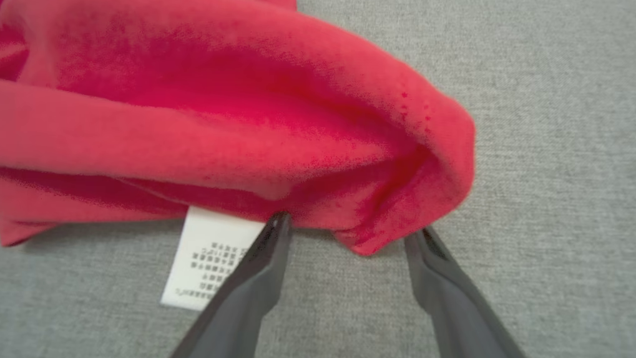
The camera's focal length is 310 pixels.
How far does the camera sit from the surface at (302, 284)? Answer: around 10.1 cm
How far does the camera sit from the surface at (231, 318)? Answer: around 6.9 cm
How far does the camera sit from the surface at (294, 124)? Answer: around 8.9 cm
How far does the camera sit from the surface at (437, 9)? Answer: around 17.9 cm
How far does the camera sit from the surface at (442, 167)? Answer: around 7.4 cm
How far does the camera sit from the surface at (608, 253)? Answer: around 9.3 cm
